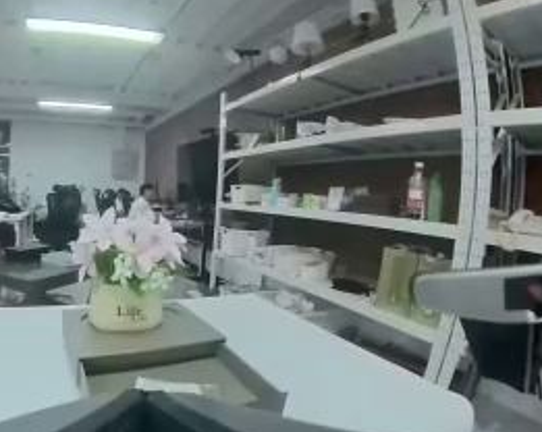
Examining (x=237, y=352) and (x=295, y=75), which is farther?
(x=295, y=75)

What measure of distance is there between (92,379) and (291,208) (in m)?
1.80

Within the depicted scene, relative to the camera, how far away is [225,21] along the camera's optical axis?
309.5 cm

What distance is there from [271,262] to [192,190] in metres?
1.81

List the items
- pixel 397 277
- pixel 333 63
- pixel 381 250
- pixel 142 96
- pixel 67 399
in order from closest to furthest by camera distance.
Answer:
pixel 67 399
pixel 397 277
pixel 333 63
pixel 381 250
pixel 142 96

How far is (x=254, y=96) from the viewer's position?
2433mm

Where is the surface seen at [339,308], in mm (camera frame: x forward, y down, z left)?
(1945, 538, -425)

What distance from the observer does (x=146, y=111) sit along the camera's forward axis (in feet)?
16.61

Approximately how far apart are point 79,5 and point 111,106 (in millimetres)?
2381

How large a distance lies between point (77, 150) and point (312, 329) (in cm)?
513.5

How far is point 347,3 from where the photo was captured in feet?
7.89

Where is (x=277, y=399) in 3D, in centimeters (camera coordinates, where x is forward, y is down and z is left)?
(36.7, 22.3, -2.1)

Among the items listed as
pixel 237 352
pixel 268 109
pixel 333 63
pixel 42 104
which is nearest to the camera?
pixel 237 352

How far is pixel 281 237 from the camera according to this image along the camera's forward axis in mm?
3046

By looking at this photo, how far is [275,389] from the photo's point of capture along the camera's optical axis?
378 mm

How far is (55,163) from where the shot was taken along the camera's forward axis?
4243mm

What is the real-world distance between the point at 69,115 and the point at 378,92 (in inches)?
183.16

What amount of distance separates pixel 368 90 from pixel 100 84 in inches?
162.29

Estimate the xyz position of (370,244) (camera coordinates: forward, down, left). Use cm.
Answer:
(235.6, 18.8, -70.5)

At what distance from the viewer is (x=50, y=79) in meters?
3.82

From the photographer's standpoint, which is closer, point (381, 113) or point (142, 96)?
point (381, 113)

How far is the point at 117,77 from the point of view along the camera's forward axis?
4.21 m

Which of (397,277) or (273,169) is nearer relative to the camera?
(397,277)
